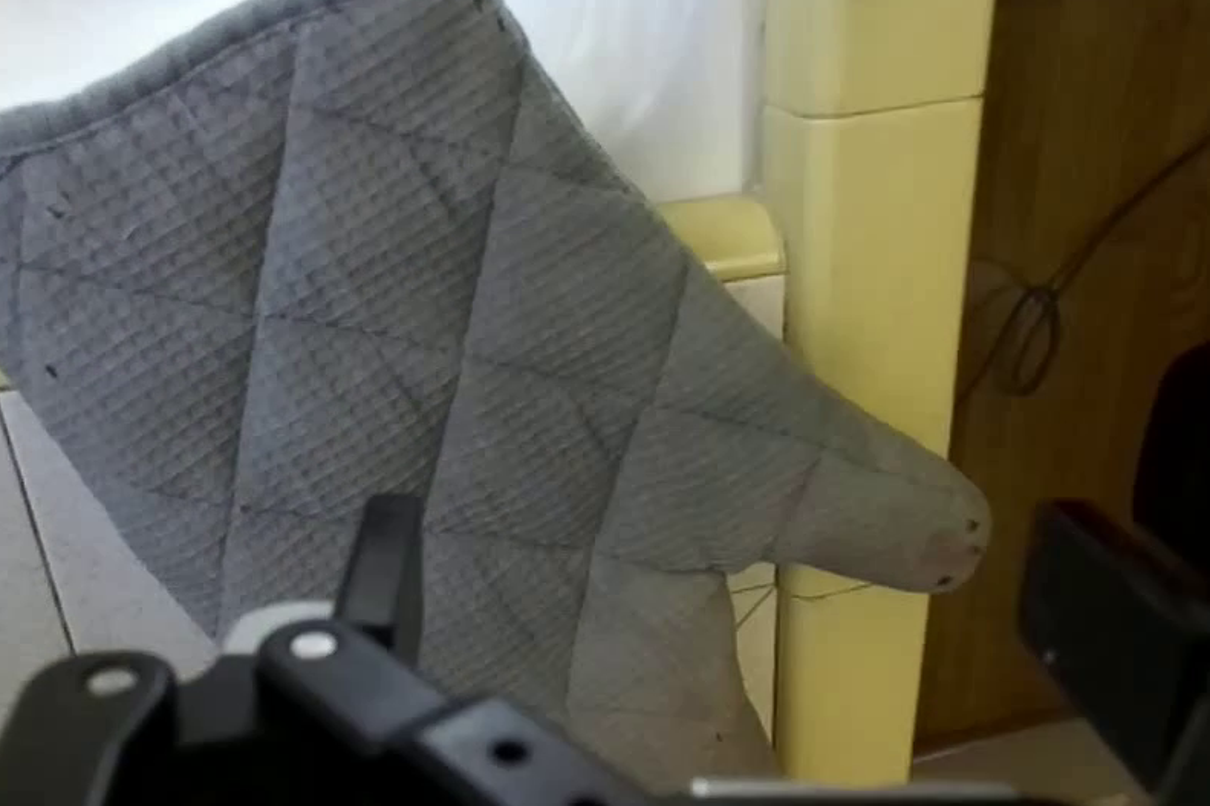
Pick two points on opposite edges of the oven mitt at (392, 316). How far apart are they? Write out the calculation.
Real size: about 14.7 cm
Edges: (134, 550), (589, 139)
Apparent size = sqrt((589 - 134)^2 + (550 - 139)^2) = 613 px
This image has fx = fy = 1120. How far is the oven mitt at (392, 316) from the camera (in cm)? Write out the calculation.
Depth = focal length * real size / apparent size = 1120 * 14.7 / 613 = 26.9 cm
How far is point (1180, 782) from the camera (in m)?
0.089
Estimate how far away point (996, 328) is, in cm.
138.4
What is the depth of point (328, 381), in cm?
26.0
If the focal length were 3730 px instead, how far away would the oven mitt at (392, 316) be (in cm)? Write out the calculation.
Depth = focal length * real size / apparent size = 3730 * 14.7 / 613 = 89.4 cm
